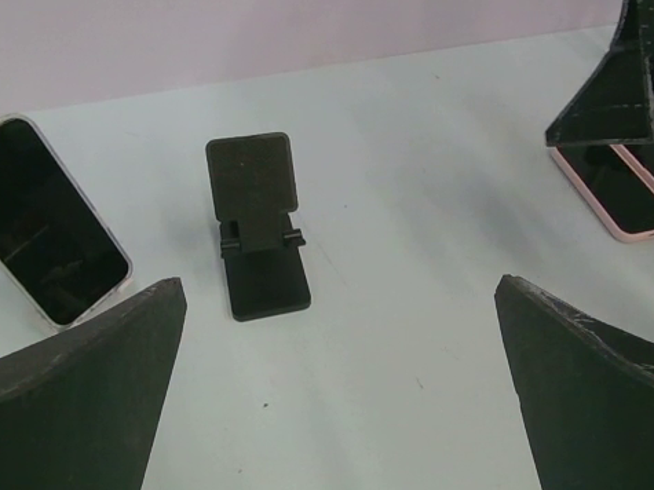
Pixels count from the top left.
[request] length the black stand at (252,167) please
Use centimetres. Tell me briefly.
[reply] Probably 15.5cm.
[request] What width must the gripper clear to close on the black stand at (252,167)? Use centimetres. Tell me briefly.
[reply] 5.9cm or so.
